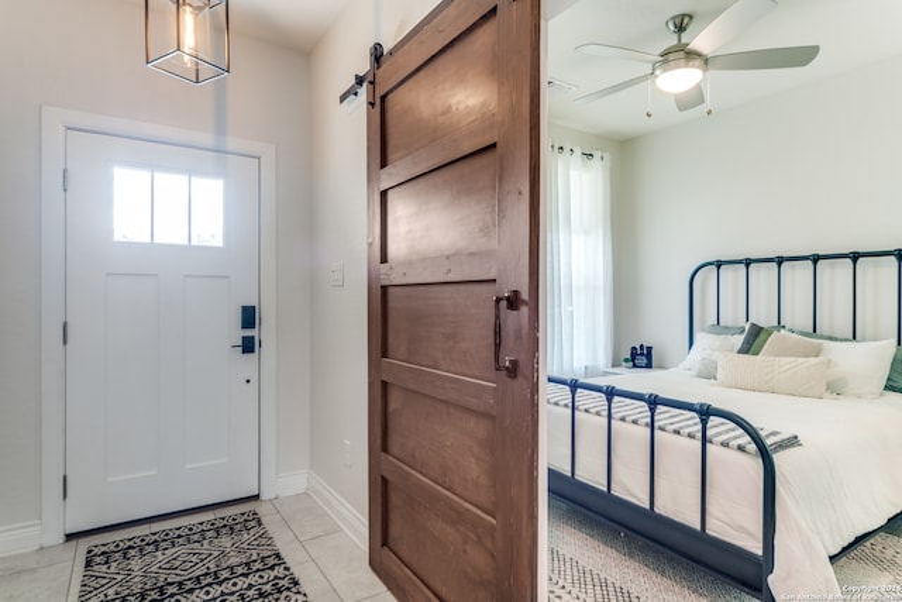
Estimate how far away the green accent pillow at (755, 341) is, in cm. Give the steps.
Edges: (756, 323), (743, 354)
True span ≈ 22.4 cm
Apparent span = √((756 − 743)² + (354 − 323)²) = 34 px
Focal length ≈ 500 px
Distance from the camera = focal length × true span ÷ apparent span = 500 × 22.4 ÷ 34 = 329.4 cm
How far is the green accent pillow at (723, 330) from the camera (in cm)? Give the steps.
Edges: (703, 329), (744, 330)
True span ≈ 31.1 cm
Apparent span = √((744 − 703)² + (330 − 329)²) = 41 px
Distance from the camera = focal length × true span ÷ apparent span = 500 × 31.1 ÷ 41 = 379.3 cm
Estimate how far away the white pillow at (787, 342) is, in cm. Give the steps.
Edges: (763, 346), (822, 349)
True span ≈ 36.1 cm
Apparent span = √((822 − 763)² + (349 − 346)²) = 59 px
Distance from the camera = focal length × true span ÷ apparent span = 500 × 36.1 ÷ 59 = 305.9 cm
